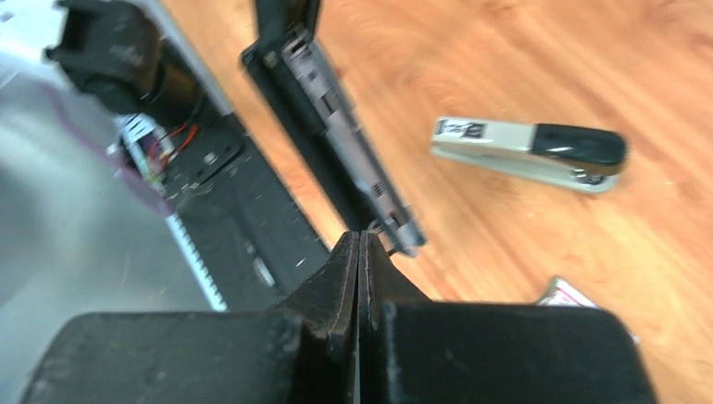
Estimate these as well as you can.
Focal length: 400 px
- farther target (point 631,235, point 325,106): Point 631,235
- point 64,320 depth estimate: 454 mm
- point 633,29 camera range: 344 mm
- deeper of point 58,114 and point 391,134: Point 58,114
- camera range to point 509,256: 336 mm
